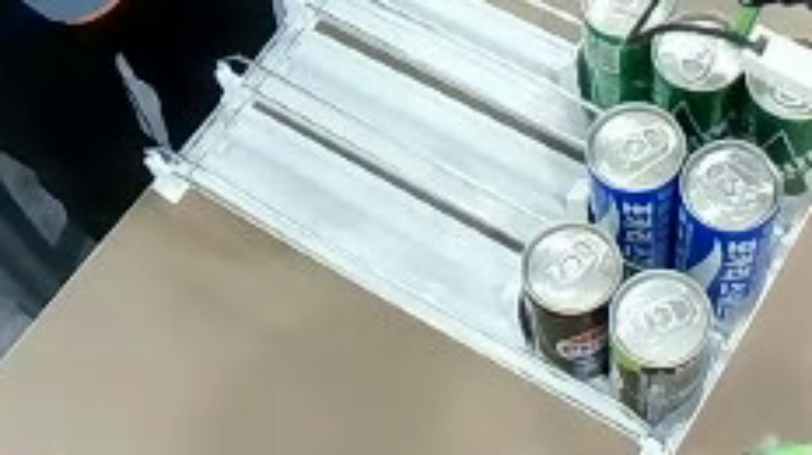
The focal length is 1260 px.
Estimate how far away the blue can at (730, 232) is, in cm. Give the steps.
True size ≈ 5.1 cm
Edges: (680, 232), (778, 232)
Size in pixels = 778 - 680 = 98 px
Distance = focal length × true size / size in pixels = 1260 × 5.1 / 98 = 65.6 cm
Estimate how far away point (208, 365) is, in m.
0.765
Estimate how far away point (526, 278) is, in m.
0.633
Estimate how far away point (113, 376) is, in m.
0.769
